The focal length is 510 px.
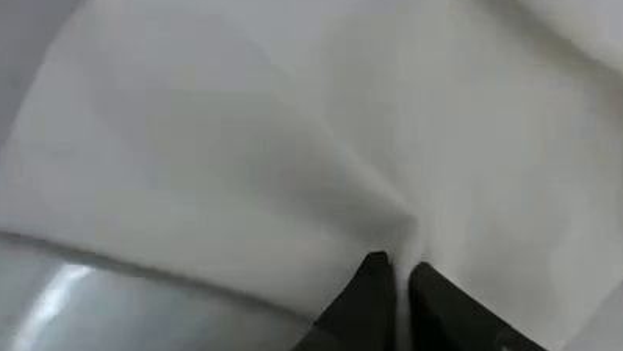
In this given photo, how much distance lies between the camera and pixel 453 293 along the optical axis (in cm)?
8.6

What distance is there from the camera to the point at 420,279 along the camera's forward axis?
0.093 m

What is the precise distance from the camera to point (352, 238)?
119 millimetres

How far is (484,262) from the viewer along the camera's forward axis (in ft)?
0.404

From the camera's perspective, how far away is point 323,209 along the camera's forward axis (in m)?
0.120

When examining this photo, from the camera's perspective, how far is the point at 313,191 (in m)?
0.120
